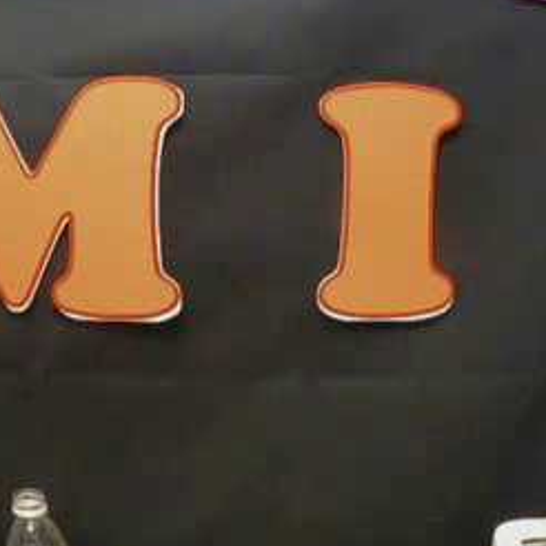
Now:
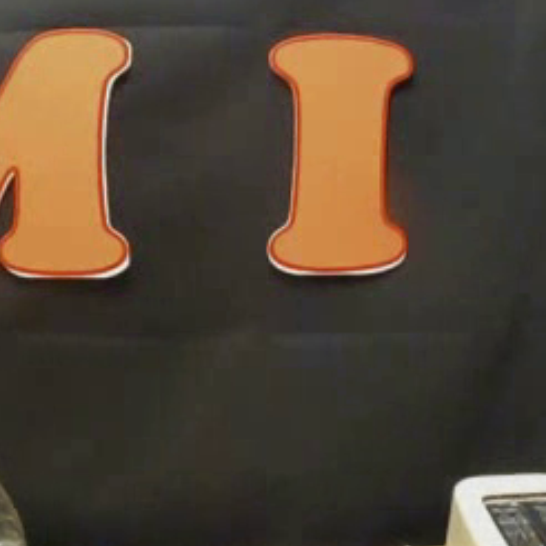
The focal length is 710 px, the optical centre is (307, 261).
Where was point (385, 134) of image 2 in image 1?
[433, 181]
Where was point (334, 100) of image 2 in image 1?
[383, 148]
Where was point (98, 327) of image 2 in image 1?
[151, 368]
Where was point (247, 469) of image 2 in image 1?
[294, 507]
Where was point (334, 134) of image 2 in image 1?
[383, 181]
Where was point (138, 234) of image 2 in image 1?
[190, 278]
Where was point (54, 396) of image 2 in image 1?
[106, 433]
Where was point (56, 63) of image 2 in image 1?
[110, 110]
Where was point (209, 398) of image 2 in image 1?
[258, 438]
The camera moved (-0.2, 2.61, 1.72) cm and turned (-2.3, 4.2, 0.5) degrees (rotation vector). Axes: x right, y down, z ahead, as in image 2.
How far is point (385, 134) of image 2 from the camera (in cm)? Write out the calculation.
Same point in image 1: (433, 181)
Lens distortion: too large to triangulate
Depth ≈ 81.2 cm
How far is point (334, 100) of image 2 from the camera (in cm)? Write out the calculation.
Same point in image 1: (383, 148)
Lens distortion: too large to triangulate
Depth ≈ 80.0 cm
